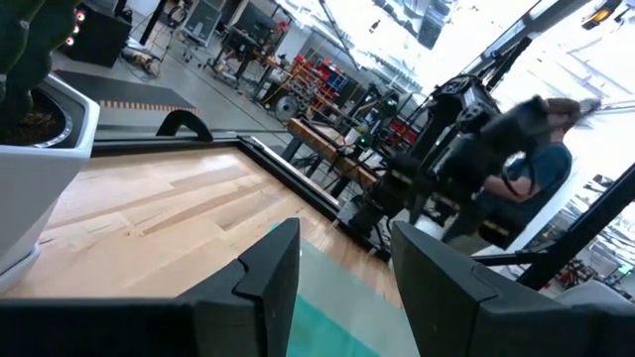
Prompt: Which is nearer to us in this shot, the spot at pixel (380, 182) or the spot at pixel (37, 114)?
Response: the spot at pixel (37, 114)

Prompt: Let me check the distance from the spot at pixel (601, 165) to the spot at pixel (258, 55).
Response: 4.56m

Prompt: how far apart the spot at pixel (37, 114) and the spot at pixel (253, 24)
Response: 5.06m

Prompt: Is the spot at pixel (481, 33) or the spot at pixel (419, 176) the nearer one?
Response: the spot at pixel (419, 176)

Prompt: How far away does the spot at pixel (601, 165) sit from the point where this was shot?
Response: 3.52m

Prompt: Estimate depth: the spot at pixel (258, 55).
Response: 4.77m

Prompt: how far away is the spot at pixel (481, 33) from the spot at pixel (419, 176)
Response: 4.64m

